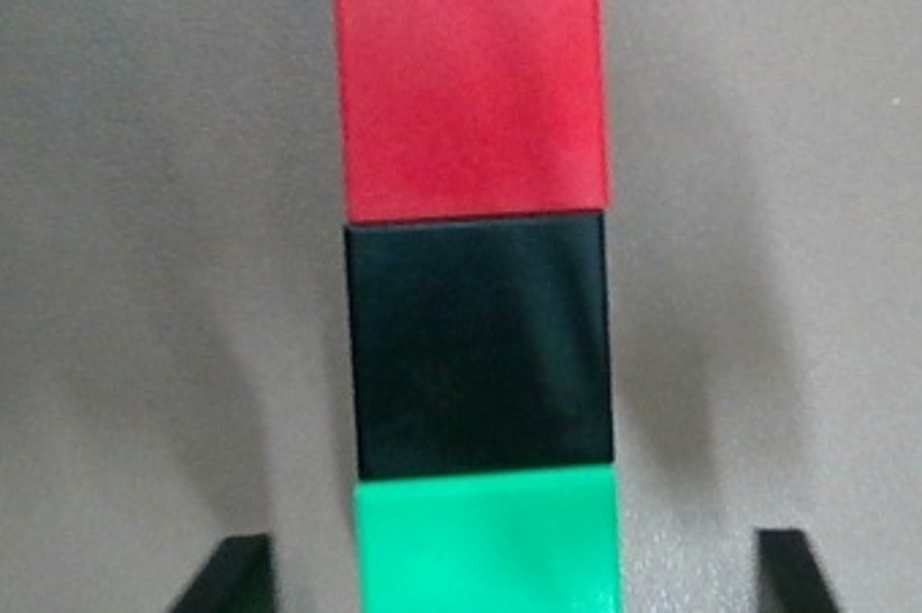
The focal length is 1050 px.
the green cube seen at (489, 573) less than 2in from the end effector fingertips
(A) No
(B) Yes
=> B
